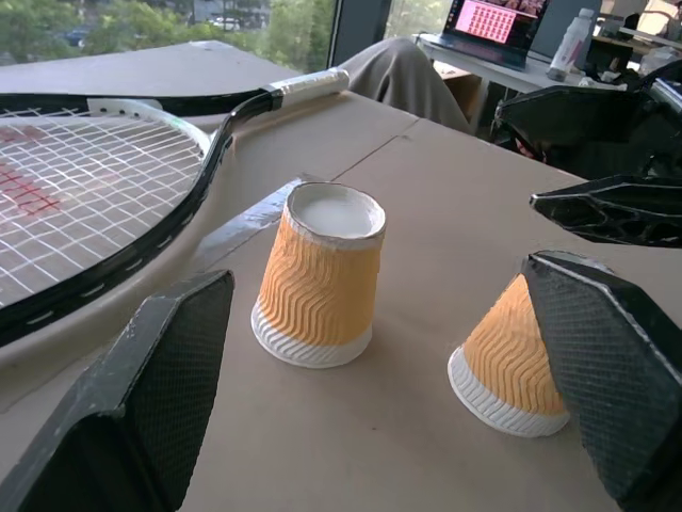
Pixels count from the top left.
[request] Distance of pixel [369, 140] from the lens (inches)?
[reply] 20.4
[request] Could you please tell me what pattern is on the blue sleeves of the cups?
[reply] The sleeves are orange, with wavy ridges.
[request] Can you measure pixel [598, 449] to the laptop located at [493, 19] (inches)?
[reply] 63.3
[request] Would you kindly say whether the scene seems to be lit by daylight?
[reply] Yes, daylight appears to be coming in through the window.
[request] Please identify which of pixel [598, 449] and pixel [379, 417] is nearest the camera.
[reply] pixel [598, 449]
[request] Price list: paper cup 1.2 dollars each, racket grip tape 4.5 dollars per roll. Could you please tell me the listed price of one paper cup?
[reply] 1.2 dollars
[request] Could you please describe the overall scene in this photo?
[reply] A gripper's dark fingers reach over a light brownish surface holding two upside-down paper cups and a racket. Behind them are a window with greenery outside, someone's knee in grey fabric, and a cluttered desk.
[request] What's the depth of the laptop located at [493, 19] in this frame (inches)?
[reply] 54.2
